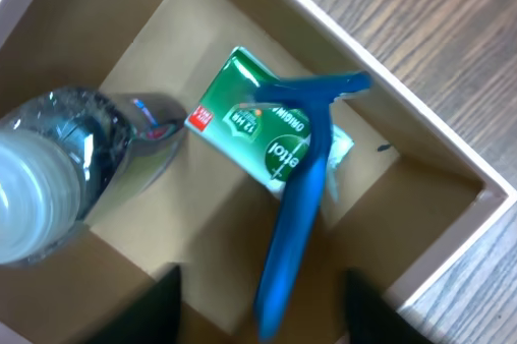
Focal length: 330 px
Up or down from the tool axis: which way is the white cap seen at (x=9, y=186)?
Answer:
up
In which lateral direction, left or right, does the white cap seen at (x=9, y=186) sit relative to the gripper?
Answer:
left
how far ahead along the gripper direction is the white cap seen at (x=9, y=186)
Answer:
0.013 metres
